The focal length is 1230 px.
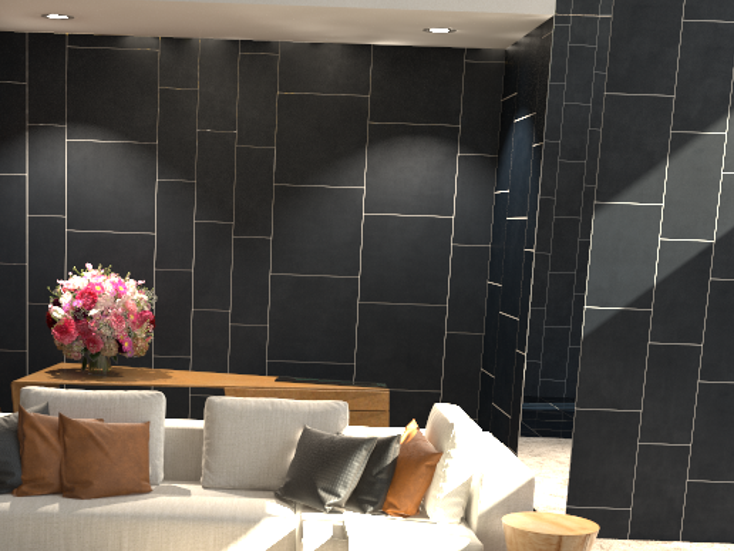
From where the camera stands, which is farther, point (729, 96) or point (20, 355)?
point (20, 355)

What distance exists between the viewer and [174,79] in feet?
26.0

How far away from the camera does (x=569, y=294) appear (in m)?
6.89

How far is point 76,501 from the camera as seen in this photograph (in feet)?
17.5

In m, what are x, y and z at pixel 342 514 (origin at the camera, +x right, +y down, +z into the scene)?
(-0.11, 1.06, 5.40)

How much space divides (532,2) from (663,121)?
93 centimetres

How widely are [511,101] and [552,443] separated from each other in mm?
2153

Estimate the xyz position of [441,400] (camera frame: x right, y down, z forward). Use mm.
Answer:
(492, 830, 8170)

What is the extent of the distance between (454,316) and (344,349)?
741mm

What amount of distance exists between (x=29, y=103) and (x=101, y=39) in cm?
60

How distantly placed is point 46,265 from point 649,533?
4.08 meters

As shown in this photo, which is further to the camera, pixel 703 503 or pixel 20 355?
pixel 20 355

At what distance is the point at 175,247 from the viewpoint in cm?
798

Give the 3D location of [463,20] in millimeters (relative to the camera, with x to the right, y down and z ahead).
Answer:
(502, -1351, 7074)

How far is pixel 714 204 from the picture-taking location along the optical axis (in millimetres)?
6939

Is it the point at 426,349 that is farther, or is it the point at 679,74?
the point at 426,349

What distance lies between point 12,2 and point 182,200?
1707mm

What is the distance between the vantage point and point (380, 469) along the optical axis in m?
5.48

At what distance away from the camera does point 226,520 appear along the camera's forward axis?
5.26 meters

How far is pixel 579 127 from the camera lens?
686cm

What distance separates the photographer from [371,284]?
26.6ft
